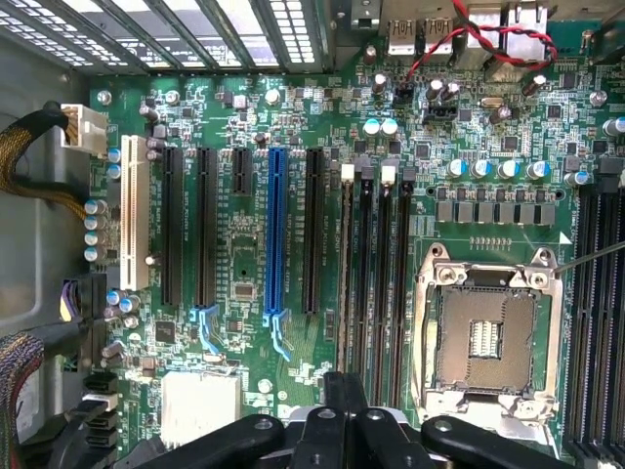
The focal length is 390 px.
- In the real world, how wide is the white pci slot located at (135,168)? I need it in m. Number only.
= 0.014
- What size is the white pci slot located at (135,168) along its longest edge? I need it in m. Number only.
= 0.086
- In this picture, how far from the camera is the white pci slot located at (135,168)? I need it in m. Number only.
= 0.210
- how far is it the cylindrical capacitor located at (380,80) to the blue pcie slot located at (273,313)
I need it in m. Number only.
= 0.136
